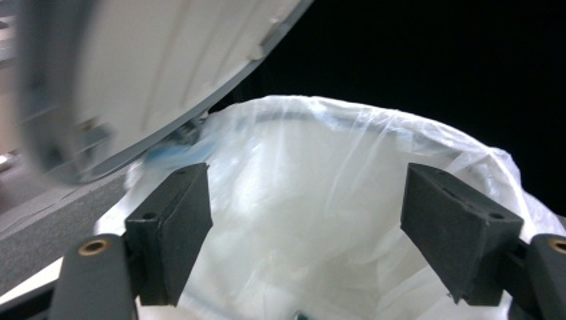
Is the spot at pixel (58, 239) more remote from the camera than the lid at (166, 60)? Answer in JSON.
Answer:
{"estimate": true}
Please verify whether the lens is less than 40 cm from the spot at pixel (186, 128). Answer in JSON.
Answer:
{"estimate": true}
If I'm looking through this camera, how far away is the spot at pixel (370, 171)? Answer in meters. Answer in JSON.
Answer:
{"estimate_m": 0.242}
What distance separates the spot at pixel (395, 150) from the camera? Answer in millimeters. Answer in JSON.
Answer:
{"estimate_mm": 226}
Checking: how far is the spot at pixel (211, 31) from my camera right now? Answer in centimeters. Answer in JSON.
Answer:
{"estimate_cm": 14.7}
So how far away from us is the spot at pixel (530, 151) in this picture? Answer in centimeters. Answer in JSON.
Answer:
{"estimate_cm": 42.4}
